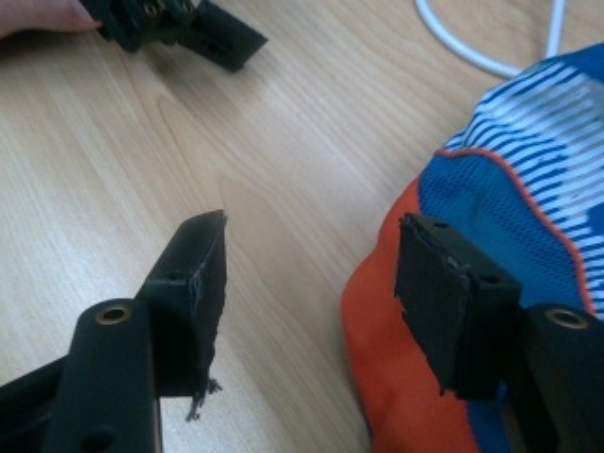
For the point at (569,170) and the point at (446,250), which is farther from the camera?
The point at (569,170)

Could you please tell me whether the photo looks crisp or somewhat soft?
Somewhat soft and grainy.

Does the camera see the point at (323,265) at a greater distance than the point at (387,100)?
No

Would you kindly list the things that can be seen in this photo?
There are two black gripper jaws, a blue, orange and white striped fabric item, a white cable, another black device and part of a hand on a table.

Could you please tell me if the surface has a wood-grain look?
Yes, it does.

